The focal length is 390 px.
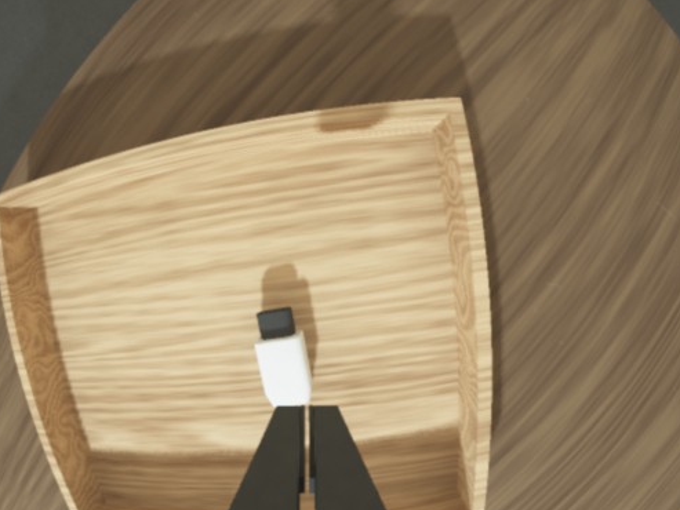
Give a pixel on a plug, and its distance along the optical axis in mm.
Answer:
(283,359), 150 mm

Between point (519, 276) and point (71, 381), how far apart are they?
9.17 inches

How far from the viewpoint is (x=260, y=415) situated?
16.6cm

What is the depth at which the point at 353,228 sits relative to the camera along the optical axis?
16.2cm

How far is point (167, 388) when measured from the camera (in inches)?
6.44

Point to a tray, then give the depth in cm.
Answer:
(186, 286), 16.1 cm

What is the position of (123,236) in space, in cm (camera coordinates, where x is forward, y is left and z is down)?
(15.9, 10.0, -1.0)

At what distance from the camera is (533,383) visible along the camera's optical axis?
172mm

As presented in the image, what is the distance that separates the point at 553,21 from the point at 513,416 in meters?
0.21

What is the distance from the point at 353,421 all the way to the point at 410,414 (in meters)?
0.03

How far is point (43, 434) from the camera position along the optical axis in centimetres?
13.7

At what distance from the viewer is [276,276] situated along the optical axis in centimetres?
16.2

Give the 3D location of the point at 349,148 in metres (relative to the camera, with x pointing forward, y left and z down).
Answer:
(0.160, -0.005, -0.045)

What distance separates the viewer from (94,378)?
0.533 feet

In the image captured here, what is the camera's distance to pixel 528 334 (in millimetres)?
171

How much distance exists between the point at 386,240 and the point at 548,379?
112 mm
